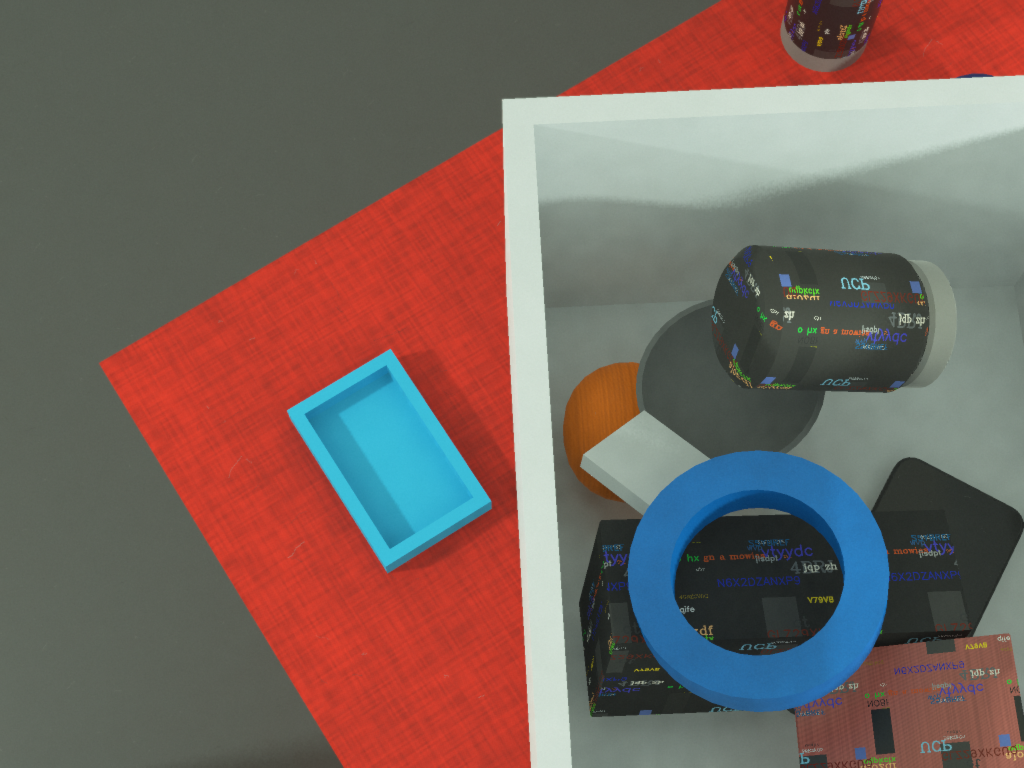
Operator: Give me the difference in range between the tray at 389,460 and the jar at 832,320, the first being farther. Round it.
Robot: Around 16 cm
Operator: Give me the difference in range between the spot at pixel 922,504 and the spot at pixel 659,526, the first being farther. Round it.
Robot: Around 14 cm
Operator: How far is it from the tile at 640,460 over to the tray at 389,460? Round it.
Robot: Around 17 cm
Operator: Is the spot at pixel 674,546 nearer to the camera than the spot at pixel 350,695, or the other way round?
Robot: The spot at pixel 674,546
